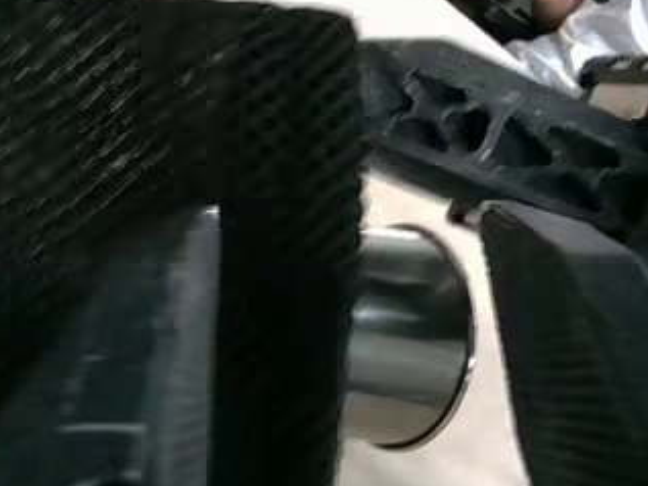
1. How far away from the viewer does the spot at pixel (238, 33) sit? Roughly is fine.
Approximately 4 inches.
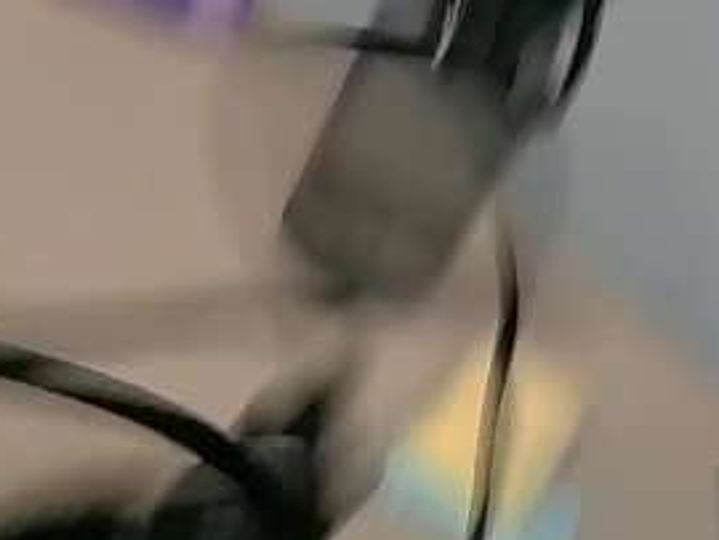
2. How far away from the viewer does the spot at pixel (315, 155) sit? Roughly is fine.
Approximately 18 inches.
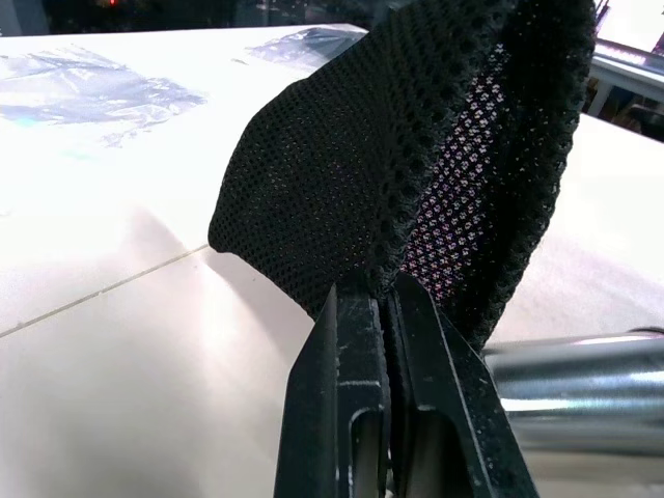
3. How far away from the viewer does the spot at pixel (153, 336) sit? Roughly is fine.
Approximately 7 inches.
